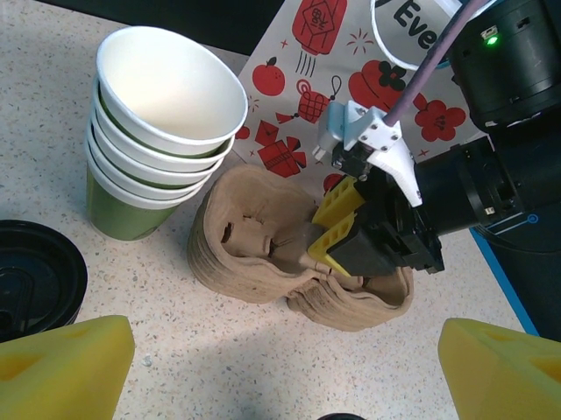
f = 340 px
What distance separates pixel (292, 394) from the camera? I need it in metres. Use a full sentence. The distance between the lens and pixel (292, 394) is 0.332 metres.
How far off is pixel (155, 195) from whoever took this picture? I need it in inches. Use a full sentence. Pixel (155, 195) lies at roughly 8.9 inches from the camera.
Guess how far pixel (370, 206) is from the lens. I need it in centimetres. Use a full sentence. The depth of pixel (370, 206) is 24.5 centimetres.
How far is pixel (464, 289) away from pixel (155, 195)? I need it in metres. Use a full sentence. Pixel (155, 195) lies at a distance from pixel (464, 289) of about 0.549 metres.
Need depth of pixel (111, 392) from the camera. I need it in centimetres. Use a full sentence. The camera is separated from pixel (111, 392) by 8.5 centimetres.
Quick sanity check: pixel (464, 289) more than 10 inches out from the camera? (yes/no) Yes.
